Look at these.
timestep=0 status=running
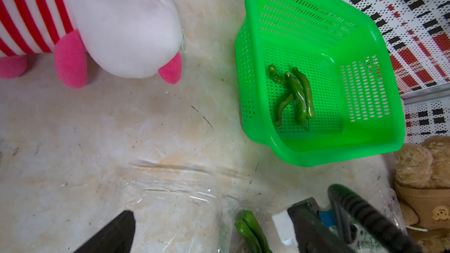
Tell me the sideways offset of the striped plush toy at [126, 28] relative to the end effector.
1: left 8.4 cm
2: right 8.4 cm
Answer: 1: left 8.4 cm
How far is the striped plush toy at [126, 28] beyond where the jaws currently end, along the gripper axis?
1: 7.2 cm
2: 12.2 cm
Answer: 2: 12.2 cm
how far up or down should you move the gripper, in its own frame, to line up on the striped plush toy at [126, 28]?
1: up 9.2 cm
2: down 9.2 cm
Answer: 1: up 9.2 cm
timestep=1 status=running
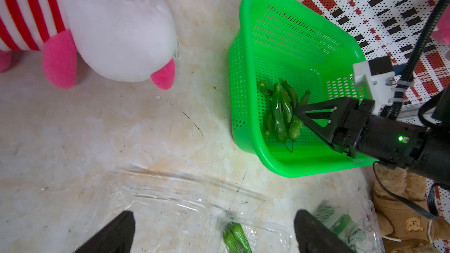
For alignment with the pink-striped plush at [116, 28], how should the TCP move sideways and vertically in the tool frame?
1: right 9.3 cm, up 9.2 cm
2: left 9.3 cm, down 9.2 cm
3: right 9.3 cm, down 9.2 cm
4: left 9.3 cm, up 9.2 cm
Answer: 4: left 9.3 cm, up 9.2 cm
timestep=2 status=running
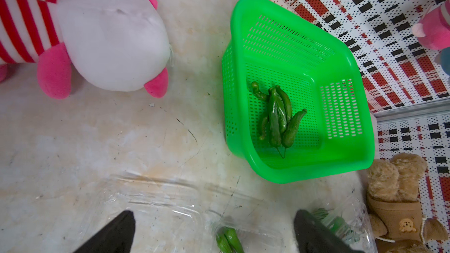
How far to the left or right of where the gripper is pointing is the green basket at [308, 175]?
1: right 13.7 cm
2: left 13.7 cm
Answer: 1: right 13.7 cm
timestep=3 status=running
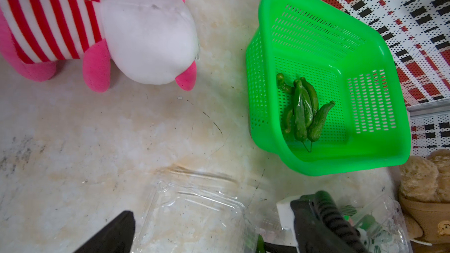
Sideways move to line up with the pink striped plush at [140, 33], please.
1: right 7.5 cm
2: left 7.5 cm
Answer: 2: left 7.5 cm
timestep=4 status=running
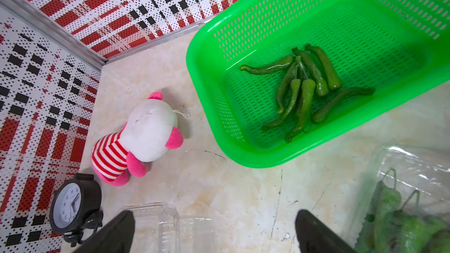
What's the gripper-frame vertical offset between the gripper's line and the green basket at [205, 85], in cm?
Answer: Up 1.6 cm
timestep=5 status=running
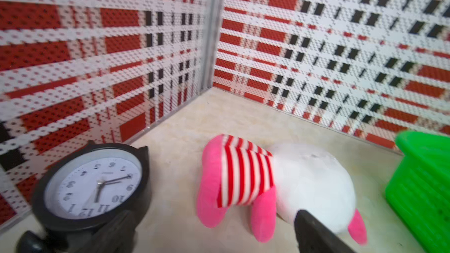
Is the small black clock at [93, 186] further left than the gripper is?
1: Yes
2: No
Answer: 1: Yes
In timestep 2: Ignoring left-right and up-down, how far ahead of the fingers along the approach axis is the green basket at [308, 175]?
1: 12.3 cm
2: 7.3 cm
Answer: 1: 12.3 cm
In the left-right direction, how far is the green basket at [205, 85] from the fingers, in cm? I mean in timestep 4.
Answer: Left 1.3 cm
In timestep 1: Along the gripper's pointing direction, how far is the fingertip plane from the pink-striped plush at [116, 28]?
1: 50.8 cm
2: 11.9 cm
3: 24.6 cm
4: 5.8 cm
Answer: 2: 11.9 cm
